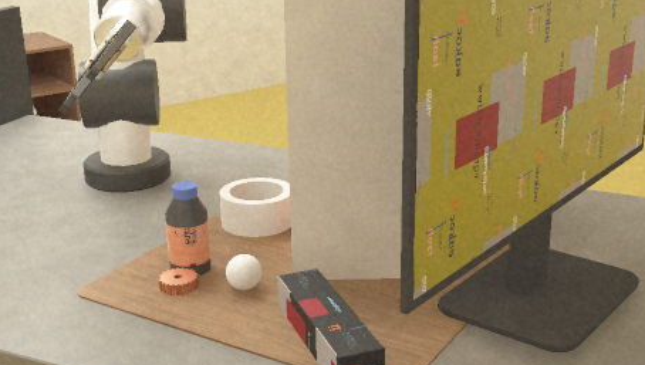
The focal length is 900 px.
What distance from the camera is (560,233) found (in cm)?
123.6

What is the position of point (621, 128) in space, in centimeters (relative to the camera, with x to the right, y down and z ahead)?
(38.3, -6.9, 114.6)

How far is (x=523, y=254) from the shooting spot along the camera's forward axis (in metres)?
1.028

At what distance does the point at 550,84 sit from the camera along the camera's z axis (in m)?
0.949

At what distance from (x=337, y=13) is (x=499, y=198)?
0.899ft

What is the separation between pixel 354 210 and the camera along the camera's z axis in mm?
1080

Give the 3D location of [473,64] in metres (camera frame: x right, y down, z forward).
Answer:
(0.136, -0.106, 0.811)

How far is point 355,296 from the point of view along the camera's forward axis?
1.071 meters

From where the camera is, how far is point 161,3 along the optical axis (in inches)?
48.23

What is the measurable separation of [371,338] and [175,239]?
32.3 centimetres

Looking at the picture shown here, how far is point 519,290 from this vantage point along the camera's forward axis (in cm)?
104.5

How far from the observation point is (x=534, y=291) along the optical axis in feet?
3.446

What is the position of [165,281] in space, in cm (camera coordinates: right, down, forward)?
(-18.7, 11.9, 108.4)

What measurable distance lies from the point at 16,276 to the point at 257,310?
32.7 cm

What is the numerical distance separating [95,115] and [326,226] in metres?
0.482

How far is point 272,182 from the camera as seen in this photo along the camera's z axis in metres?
1.298
